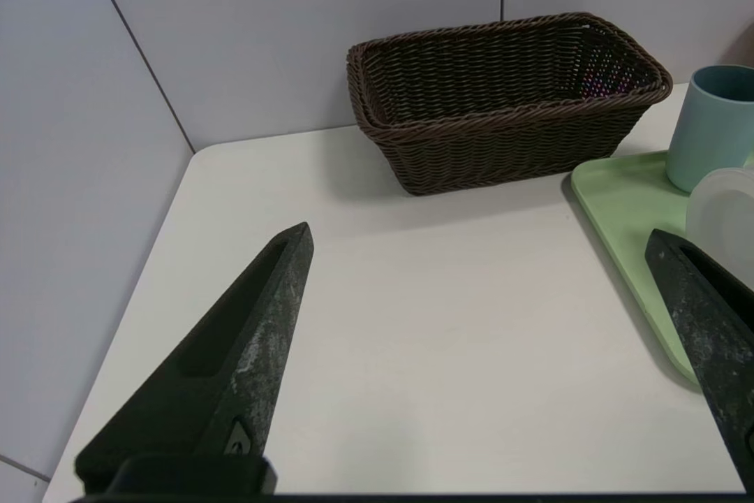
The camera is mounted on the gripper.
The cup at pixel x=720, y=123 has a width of 7 cm.
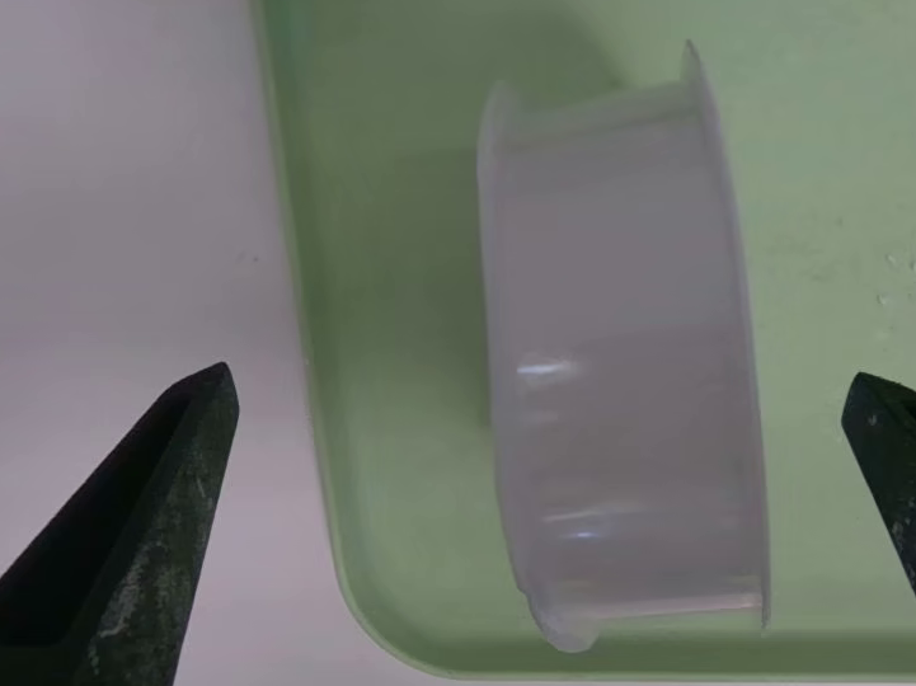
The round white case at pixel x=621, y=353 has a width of 3 cm.
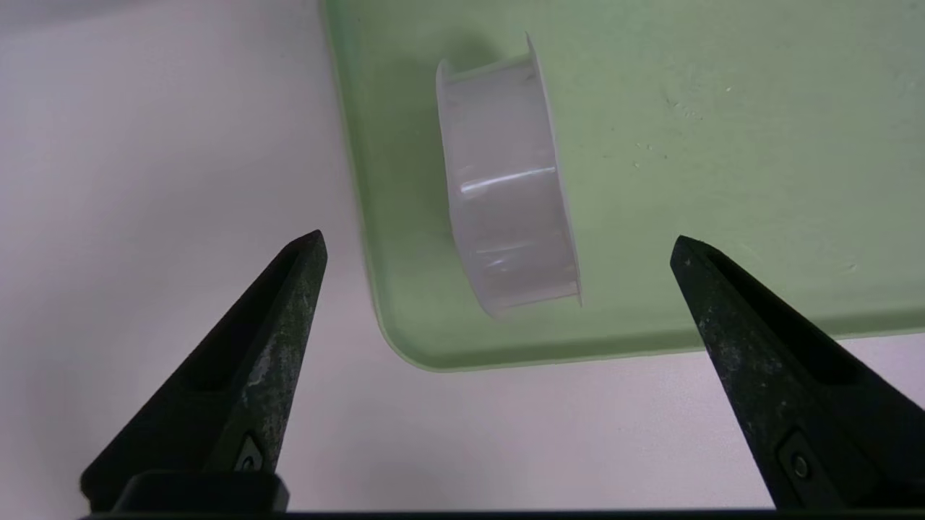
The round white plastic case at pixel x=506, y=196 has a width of 3 cm.
